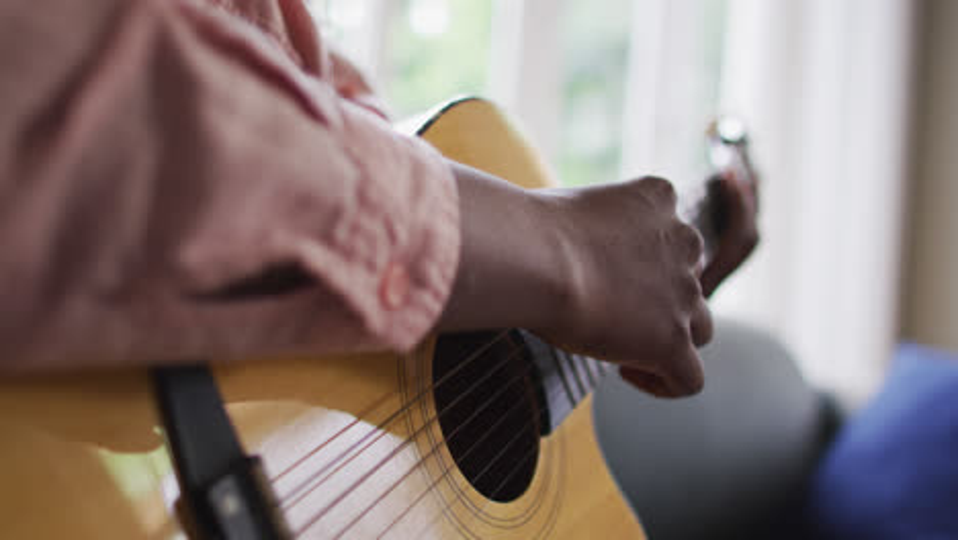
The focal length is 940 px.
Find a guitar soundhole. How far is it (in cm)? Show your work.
Position in the image: (488, 412)
Opposite edges: (469, 334), (508, 500)
Apparent size = √((508 - 469)² + (500 - 334)²) = 171 px
Physical size ≈ 9.5 cm
Distance = focal length · physical size / apparent size = 940 · 9.5 / 171 = 52.2 cm
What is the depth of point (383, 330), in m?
0.350
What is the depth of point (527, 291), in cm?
41.7
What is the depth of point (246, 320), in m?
0.323
